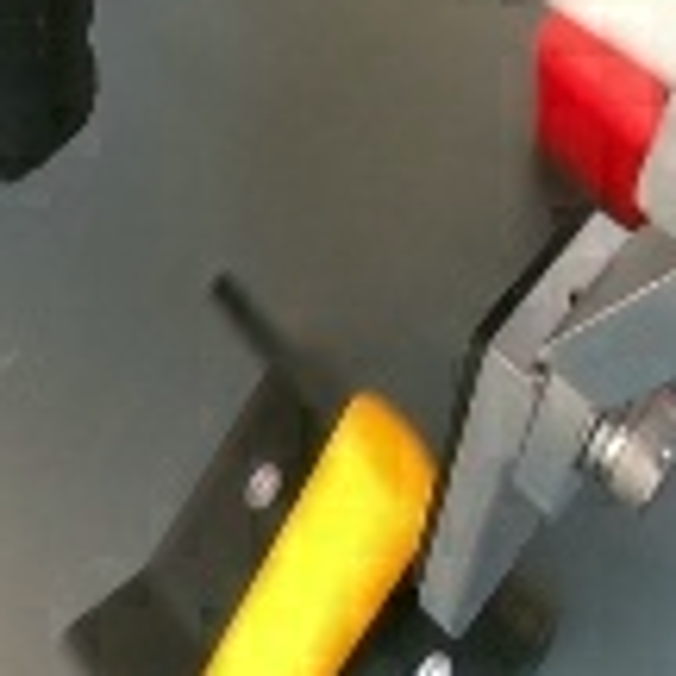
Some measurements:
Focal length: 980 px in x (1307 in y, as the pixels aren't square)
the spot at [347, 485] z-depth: 0.266m
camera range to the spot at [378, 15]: 0.383m
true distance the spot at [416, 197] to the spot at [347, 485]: 0.122m
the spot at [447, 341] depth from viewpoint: 0.351m
